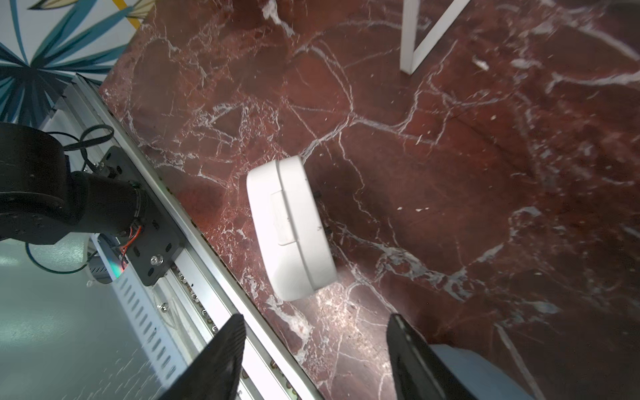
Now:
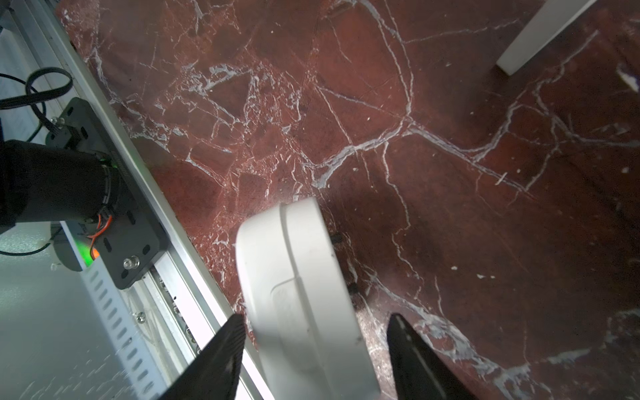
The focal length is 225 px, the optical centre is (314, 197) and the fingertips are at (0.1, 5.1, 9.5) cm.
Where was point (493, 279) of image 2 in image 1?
[427, 210]
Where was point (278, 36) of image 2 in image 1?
[259, 79]
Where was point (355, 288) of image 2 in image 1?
[333, 240]
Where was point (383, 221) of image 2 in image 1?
[345, 186]
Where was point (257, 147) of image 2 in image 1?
[250, 154]
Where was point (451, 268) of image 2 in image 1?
[397, 209]
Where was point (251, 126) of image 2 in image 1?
[245, 141]
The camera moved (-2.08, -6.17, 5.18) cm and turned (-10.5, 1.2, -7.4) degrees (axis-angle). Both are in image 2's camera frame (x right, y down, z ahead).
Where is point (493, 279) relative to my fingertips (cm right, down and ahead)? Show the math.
Match in image 1: (427, 210)
Lens distortion: small
Corrected for the turn = (427, 210) rotated by (10.5, -1.2, 7.4) degrees = (421, 183)
Shift in y = 183 - 279 = -96 px
Pixels from centre = 183 - 197 = -14 px
Depth = (focal length × move down - pixels from centre × move ahead) / shift = (225 × (-6.17) - (-14) × 5.18) / (-96) = (-1388.25 - (-72.52)) / (-96) = -1315.73 / (-96) = 13.7 cm
Right of the camera ≈ 10.9 cm
Down from the camera ≈ 4.7 cm
From the fingertips = (right, down, depth) - fingertips = (10.9, 4.7, 13.7) - (0.1, 5.1, 9.5) = (10.8, -0.4, 4.2) cm
Between the fingers? no
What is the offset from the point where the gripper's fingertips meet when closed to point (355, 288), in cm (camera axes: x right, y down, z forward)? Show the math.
Match in image 1: (333, 240)
Lens distortion: small
Corrected for the turn = (333, 240) rotated by (10.5, -1.2, 7.4) degrees = (325, 200)
Shift in y = 200 - 288 = -88 px
Pixels from centre = 200 - 197 = 3 px
Depth = (focal length × move down - pixels from centre × move ahead) / shift = (225 × (-6.17) - 3 × 5.18) / (-88) = (-1388.25 - 15.54) / (-88) = -1403.79 / (-88) = 16.0 cm
Right of the camera ≈ 2.9 cm
Down from the camera ≈ 6.1 cm
From the fingertips = (right, down, depth) - fingertips = (2.9, 6.1, 16.0) - (0.1, 5.1, 9.5) = (2.8, 1.0, 6.5) cm
Between the fingers? no
